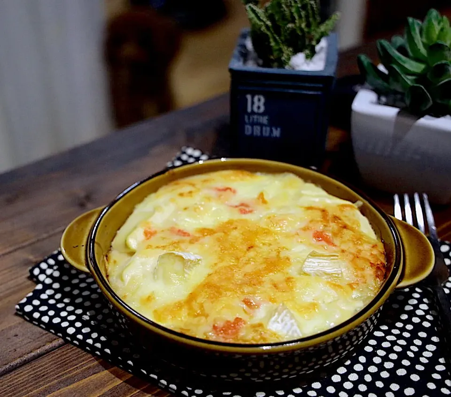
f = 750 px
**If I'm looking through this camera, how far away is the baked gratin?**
440 millimeters

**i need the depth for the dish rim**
371 millimeters

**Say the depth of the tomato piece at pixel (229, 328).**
398 millimeters

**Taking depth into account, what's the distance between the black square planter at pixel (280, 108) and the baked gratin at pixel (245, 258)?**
167 millimeters

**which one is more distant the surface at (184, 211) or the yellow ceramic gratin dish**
The surface at (184, 211)

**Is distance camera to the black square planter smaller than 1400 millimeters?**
Yes

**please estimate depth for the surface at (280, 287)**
419 millimeters

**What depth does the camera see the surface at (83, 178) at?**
607 millimeters

